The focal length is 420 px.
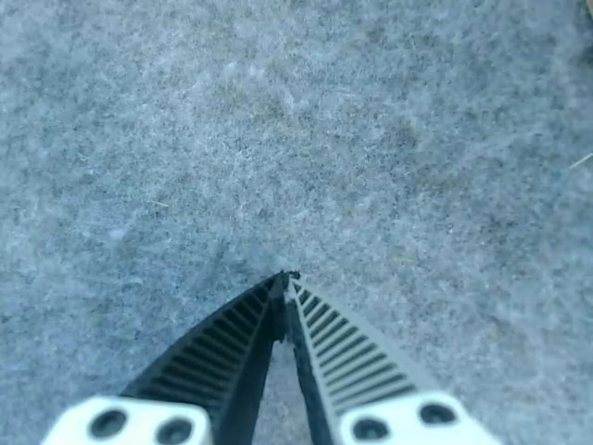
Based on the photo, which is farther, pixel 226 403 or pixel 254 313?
pixel 254 313

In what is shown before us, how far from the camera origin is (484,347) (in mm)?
127

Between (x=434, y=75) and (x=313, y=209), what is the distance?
59mm

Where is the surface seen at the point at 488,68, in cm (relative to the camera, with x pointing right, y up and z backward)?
(6.2, 5.0, -13.6)

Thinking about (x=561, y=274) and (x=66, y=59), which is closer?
(x=561, y=274)

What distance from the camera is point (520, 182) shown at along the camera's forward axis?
0.131 m

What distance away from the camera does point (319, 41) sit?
0.142 metres

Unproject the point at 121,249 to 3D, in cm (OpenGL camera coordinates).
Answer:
(-5.9, -0.9, -14.2)

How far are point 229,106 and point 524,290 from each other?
0.365 feet

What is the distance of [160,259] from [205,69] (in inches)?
2.64

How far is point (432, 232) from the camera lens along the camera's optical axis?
0.132m

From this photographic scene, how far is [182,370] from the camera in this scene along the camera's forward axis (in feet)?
0.291

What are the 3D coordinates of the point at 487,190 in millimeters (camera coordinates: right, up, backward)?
(60, 10, -132)

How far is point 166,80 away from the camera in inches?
5.77

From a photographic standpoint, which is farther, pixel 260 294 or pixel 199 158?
pixel 199 158

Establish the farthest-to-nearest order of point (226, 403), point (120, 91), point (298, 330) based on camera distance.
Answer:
point (120, 91), point (298, 330), point (226, 403)

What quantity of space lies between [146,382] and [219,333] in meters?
0.021

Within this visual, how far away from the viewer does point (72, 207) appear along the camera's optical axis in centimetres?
14.5

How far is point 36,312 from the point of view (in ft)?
0.469

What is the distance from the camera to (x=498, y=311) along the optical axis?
128 mm

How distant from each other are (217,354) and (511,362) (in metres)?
0.089

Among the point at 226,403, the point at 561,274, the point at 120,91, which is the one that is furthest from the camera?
the point at 120,91

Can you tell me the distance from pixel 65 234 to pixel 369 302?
0.346 ft
